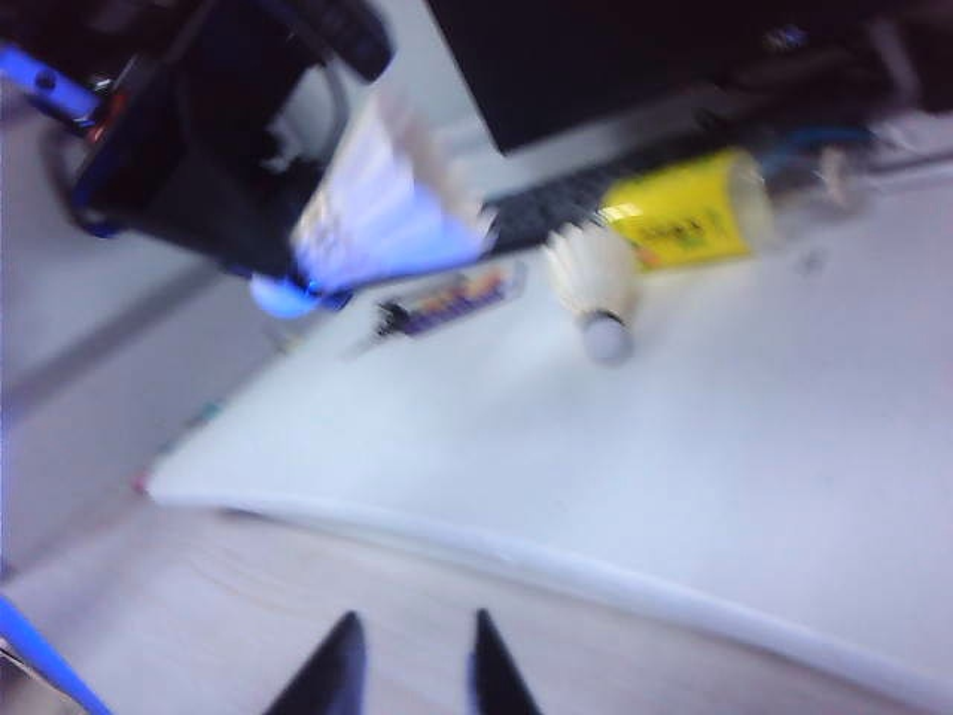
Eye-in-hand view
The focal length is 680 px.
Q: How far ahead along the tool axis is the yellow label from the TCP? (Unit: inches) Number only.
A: 13.7
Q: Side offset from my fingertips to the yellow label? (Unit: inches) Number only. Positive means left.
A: -4.7
